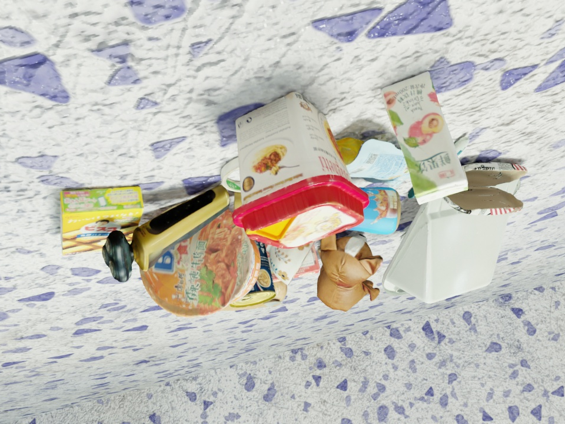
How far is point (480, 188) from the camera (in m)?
0.796
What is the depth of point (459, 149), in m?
0.781
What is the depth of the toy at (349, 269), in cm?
102.2
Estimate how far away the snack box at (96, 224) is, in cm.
66.3
